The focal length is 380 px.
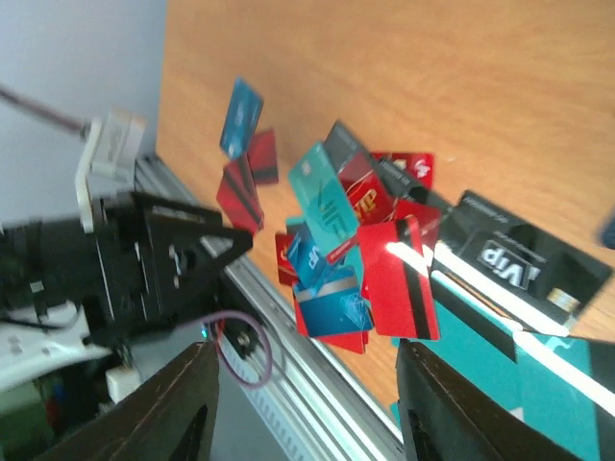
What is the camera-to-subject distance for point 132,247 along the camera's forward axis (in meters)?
0.232

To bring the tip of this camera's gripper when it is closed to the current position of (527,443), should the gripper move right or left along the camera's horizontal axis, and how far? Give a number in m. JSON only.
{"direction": "right", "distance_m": 0.030}

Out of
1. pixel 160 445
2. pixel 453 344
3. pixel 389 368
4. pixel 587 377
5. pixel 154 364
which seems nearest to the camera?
pixel 160 445

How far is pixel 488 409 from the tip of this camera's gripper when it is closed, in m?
0.046

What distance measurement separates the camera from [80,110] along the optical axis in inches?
22.09

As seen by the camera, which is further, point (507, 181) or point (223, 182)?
point (223, 182)

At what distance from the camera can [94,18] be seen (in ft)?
1.666

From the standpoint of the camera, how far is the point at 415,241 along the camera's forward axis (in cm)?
25.7

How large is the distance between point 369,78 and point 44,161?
0.539 meters

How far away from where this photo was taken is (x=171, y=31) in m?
0.495

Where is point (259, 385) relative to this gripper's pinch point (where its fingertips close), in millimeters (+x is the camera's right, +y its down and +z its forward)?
(-51, 144, 329)

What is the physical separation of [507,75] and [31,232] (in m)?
0.294

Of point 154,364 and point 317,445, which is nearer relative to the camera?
point 317,445

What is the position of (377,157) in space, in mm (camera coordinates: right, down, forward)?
(52, -51, 274)

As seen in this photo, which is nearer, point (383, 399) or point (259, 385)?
point (383, 399)

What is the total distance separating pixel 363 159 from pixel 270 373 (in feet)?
0.846

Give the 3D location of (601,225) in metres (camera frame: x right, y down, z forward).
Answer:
(0.143, -0.001, 0.180)

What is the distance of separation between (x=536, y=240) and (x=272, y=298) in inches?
10.60

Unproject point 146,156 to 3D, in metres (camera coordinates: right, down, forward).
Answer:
(-0.275, -0.125, 0.654)

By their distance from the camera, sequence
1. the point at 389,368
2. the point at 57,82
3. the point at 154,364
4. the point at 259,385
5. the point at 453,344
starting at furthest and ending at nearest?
the point at 154,364 → the point at 57,82 → the point at 259,385 → the point at 389,368 → the point at 453,344

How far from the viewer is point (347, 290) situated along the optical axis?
0.313 m

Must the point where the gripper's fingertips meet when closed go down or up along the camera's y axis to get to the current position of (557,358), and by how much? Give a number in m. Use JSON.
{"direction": "down", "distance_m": 0.037}

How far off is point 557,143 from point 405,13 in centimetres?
12.5

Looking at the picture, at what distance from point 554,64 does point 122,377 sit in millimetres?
914

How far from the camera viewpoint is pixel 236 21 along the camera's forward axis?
1.251 feet

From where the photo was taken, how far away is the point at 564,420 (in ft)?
0.668

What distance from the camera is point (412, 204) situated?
25.6cm
